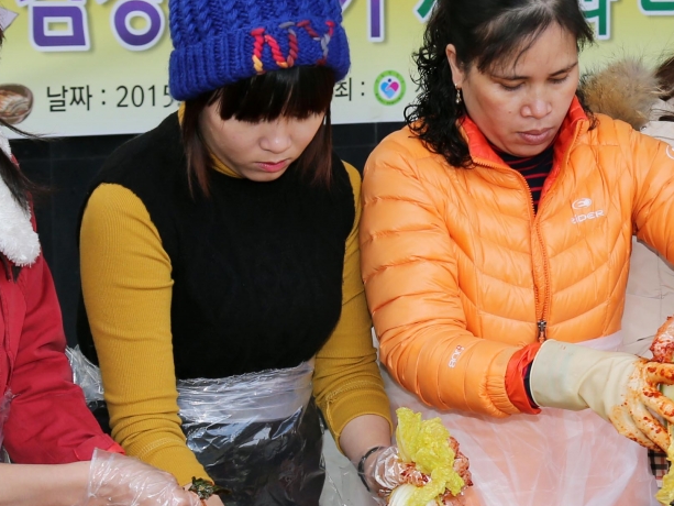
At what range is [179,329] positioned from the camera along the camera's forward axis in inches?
111

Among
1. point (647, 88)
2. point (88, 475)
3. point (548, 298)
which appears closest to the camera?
point (88, 475)

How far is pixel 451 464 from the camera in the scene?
2.48 metres

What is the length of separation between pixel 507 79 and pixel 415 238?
0.36 meters

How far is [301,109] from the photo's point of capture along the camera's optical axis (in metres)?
2.56

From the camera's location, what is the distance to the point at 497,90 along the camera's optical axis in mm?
2661

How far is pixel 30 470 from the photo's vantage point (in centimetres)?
234

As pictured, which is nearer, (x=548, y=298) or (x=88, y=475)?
(x=88, y=475)

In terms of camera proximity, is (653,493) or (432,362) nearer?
(432,362)

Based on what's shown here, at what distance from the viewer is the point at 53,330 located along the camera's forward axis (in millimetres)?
2674

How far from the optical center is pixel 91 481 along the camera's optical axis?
233cm

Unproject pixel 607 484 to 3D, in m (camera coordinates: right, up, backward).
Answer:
(0.60, -0.51, -2.98)

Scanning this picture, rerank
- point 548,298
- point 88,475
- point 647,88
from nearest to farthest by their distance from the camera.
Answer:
point 88,475 < point 548,298 < point 647,88

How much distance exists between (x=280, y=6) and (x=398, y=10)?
94.6 inches

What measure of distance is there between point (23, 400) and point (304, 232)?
65cm

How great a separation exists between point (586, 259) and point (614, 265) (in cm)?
8

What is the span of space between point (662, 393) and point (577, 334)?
0.55 meters

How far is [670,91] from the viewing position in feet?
10.3

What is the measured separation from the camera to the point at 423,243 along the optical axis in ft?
8.90

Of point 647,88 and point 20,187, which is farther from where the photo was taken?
point 647,88

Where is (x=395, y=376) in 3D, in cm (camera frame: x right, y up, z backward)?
(12, -24, -269)

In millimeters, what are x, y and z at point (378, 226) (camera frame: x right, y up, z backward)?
(86, 54, -2782)

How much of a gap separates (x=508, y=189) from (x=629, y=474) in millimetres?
727
